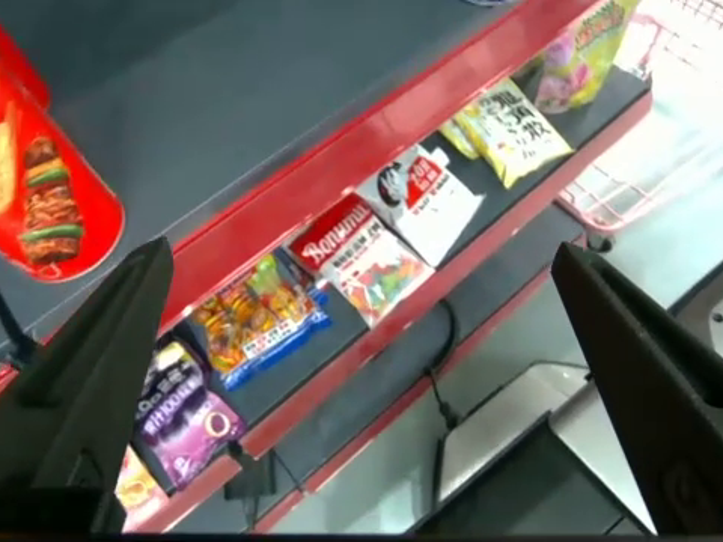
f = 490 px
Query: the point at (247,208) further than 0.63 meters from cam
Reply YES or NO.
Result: NO.
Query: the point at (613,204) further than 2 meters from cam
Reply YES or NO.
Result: NO.
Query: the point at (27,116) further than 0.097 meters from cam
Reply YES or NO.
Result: YES.
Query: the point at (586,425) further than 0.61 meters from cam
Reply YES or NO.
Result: NO.
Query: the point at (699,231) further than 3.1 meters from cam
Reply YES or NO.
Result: NO.
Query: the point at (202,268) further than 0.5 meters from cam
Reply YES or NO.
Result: NO.
